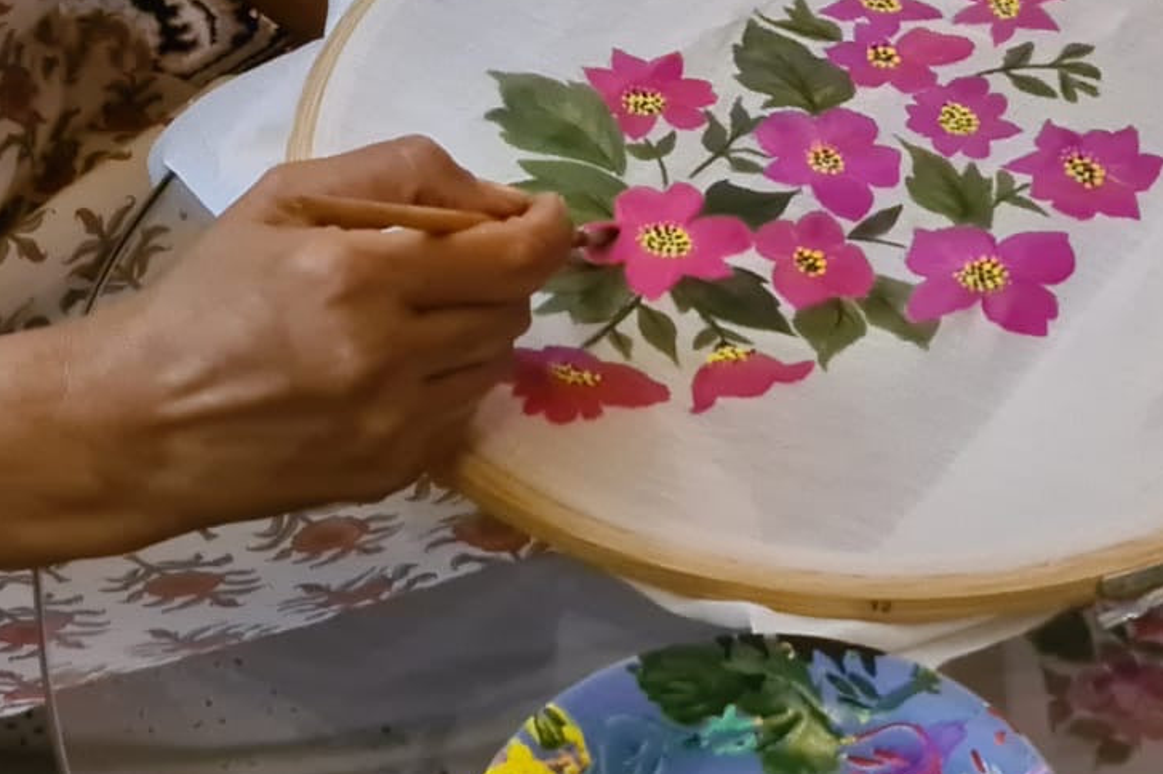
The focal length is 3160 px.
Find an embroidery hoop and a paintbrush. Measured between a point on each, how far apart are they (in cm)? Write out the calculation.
Embroidery hoop: at (1099, 563), depth ≈ 79.1 cm
Paintbrush: at (416, 216), depth ≈ 82.1 cm
Gap in the image plane ≈ 19.4 cm
Depth gap = 82.1 - 79.1 = 3.0 cm
Straight-line distance = sqrt(gap in the image plane^2 + depth gap^2) = sqrt(19.4^2 + 3.0^2) = 19.6 cm
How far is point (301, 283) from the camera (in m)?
0.805
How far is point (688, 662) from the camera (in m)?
0.812
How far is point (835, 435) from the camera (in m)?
0.826
